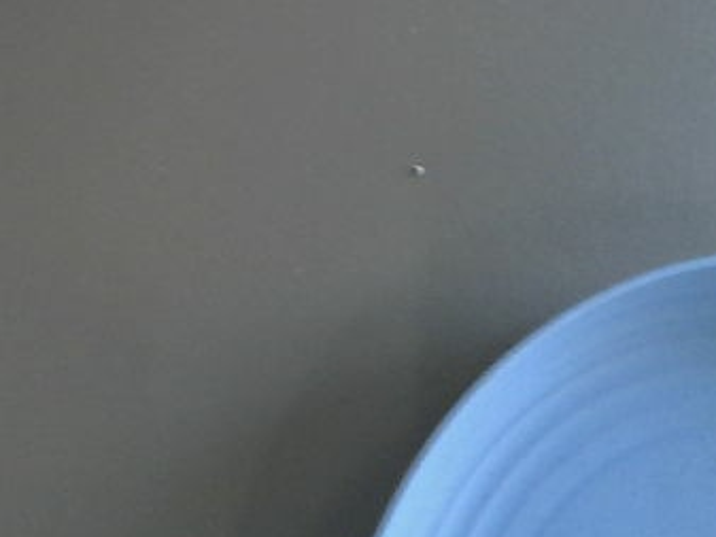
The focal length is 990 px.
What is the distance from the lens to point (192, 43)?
0.837 ft

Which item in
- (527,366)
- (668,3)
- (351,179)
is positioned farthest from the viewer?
(668,3)

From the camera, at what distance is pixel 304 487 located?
0.834 ft

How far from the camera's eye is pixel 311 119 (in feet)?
0.855

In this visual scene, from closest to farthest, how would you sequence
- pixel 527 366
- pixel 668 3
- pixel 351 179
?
1. pixel 527 366
2. pixel 351 179
3. pixel 668 3

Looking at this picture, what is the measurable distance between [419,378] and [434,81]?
80 mm

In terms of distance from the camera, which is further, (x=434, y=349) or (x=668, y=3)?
(x=668, y=3)

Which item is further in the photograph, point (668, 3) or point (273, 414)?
point (668, 3)

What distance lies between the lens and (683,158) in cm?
28.3

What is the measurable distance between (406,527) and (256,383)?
0.052 m

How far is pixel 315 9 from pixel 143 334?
98mm

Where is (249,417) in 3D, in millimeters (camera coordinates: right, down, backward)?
(-27, 37, -252)

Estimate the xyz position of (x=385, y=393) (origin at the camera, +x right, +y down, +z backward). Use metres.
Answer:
(0.007, 0.032, -0.260)

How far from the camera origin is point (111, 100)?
0.819 ft

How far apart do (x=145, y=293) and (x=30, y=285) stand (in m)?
0.028

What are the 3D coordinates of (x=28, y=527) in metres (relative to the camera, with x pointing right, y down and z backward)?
(-0.079, 0.062, -0.239)

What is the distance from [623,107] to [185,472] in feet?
0.510

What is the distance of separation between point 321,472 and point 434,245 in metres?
0.066

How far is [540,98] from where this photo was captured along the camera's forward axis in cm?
27.5

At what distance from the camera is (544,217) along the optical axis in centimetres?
27.3

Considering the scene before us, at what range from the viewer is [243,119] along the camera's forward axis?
25.7cm

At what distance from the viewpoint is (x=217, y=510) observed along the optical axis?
249 millimetres
